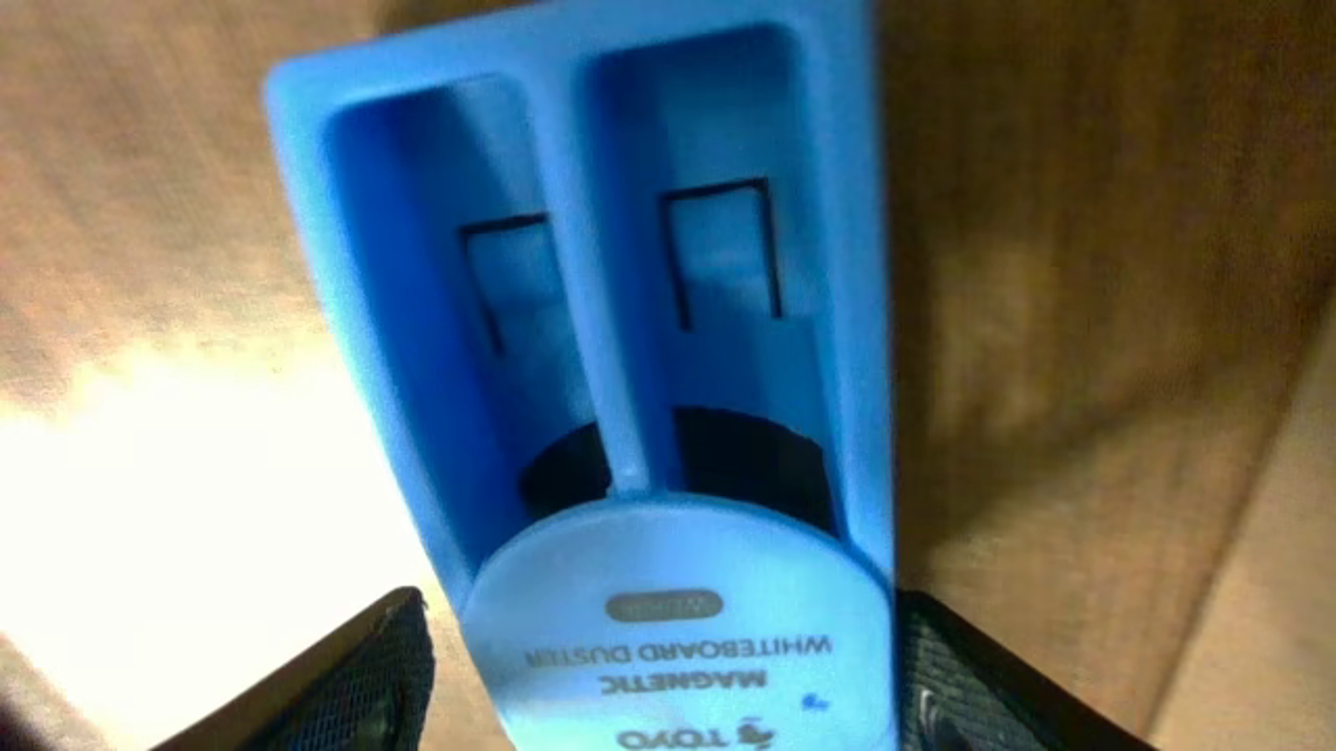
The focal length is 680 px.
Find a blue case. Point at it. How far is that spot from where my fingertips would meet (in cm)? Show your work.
Where the fingertips would meet: at (660, 621), depth: about 9.5 cm
Blue case: at (581, 167), depth: about 6.1 cm
Ahead = object depth - fingertip depth = 6.1 - 9.5 = -3.4 cm
Right of the fingertips: about -0.7 cm
Down from the fingertips: about -5.3 cm
Straight-line distance = sqrt(ahead^2 + right^2 + down^2) = sqrt((-3.4)^2 + (-0.7)^2 + (-5.3)^2) = 6.3 cm
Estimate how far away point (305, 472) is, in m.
0.105
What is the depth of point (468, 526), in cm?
7.6
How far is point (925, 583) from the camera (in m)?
0.107
